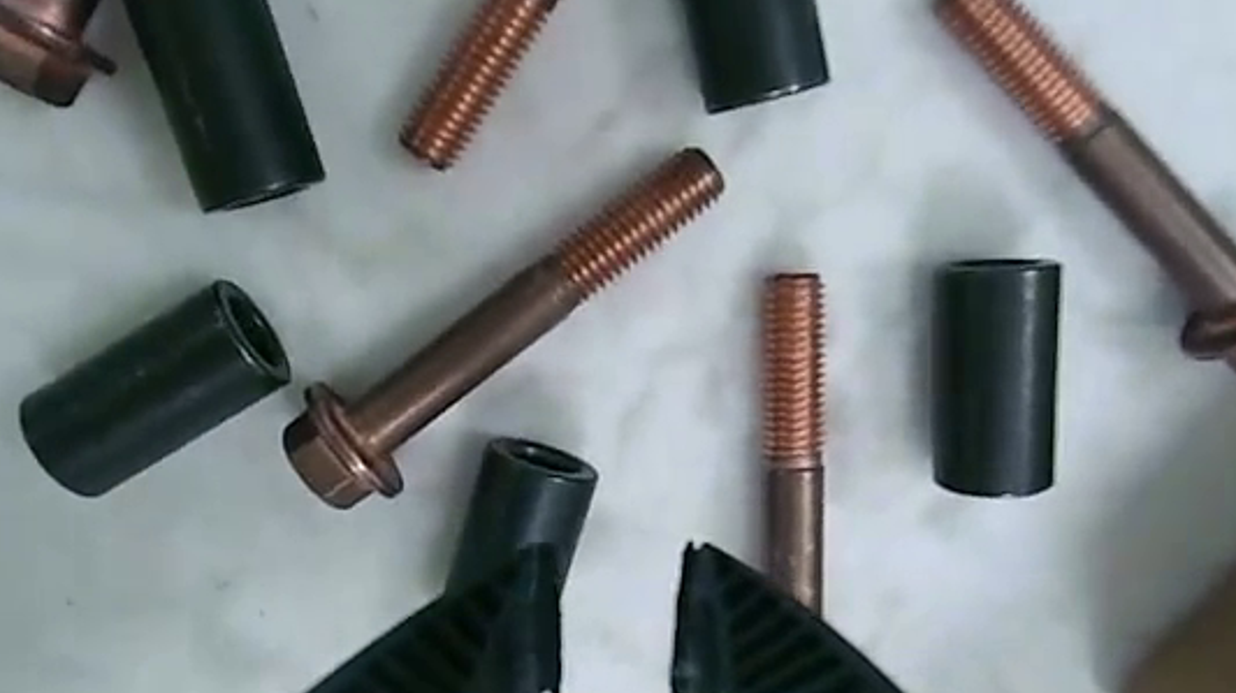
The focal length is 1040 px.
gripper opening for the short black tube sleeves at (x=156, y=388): 1.7 cm
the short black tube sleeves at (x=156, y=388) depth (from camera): 14.4 cm
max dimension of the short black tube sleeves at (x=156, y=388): 3.6 cm
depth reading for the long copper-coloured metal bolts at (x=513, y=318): 15.0 cm
